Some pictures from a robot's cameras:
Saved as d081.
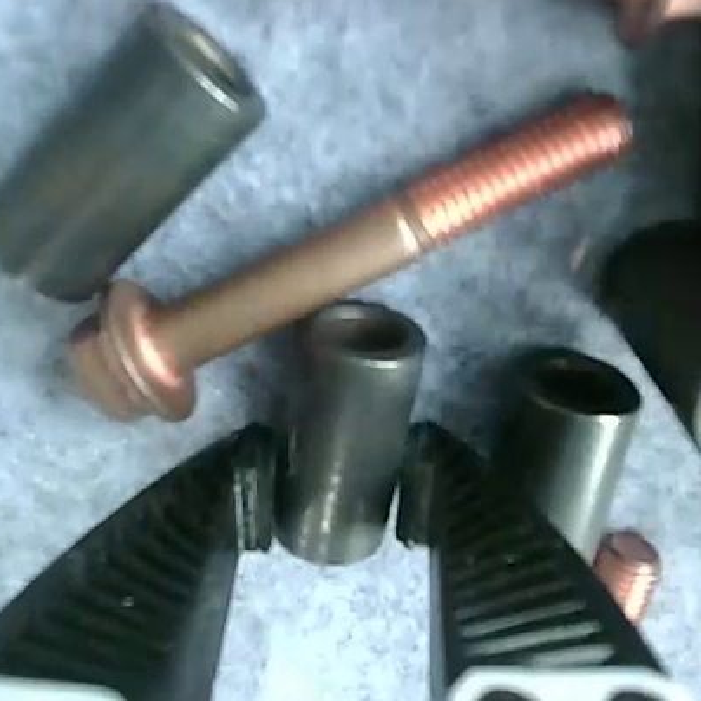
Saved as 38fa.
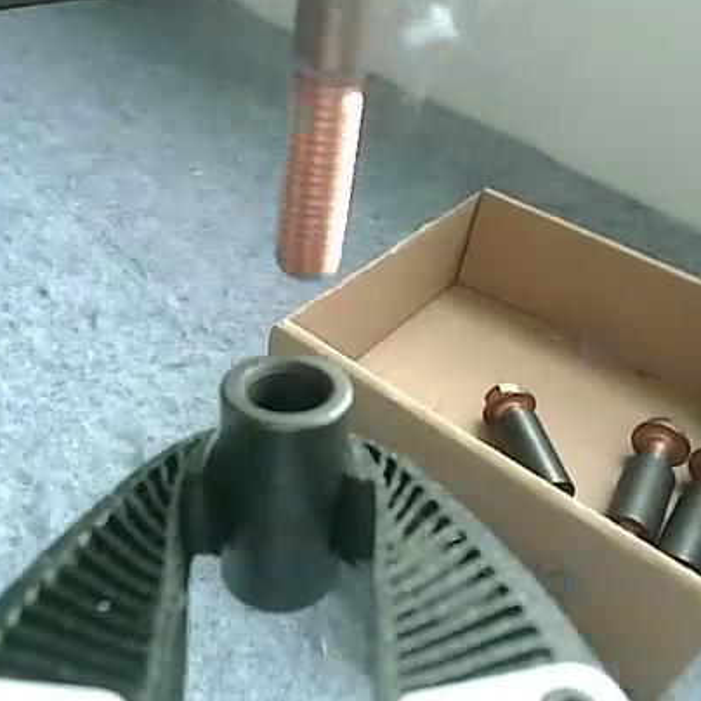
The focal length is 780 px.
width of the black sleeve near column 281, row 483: 2.6 cm.
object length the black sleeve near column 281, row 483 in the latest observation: 3.8 cm.
